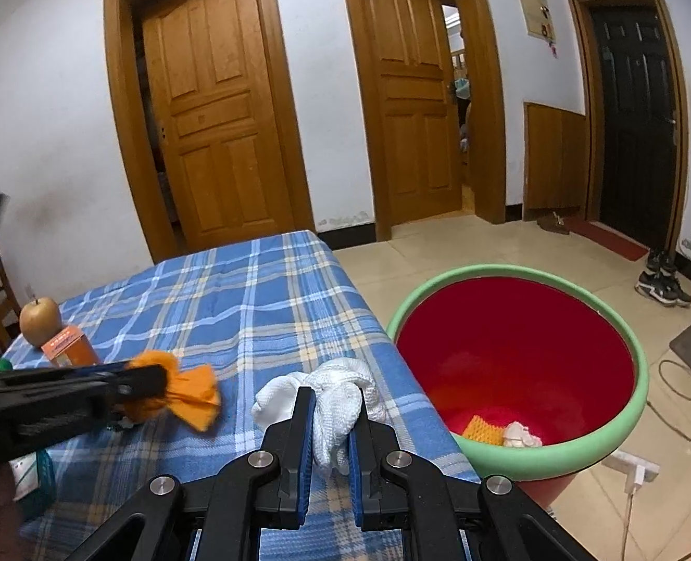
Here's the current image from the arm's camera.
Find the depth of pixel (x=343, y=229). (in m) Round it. Approx. 1.9 m.
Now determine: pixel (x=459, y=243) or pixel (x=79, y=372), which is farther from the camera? Pixel (x=459, y=243).
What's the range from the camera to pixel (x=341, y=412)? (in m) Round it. Approx. 0.1 m.
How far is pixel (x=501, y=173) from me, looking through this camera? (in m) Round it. Approx. 1.9 m.
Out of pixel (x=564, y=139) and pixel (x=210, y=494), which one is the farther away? Pixel (x=564, y=139).
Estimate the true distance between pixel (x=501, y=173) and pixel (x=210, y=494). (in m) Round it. Approx. 2.3 m.
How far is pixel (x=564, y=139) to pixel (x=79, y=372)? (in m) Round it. Approx. 2.7 m.
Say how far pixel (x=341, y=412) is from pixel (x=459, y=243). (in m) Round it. Approx. 1.9 m.
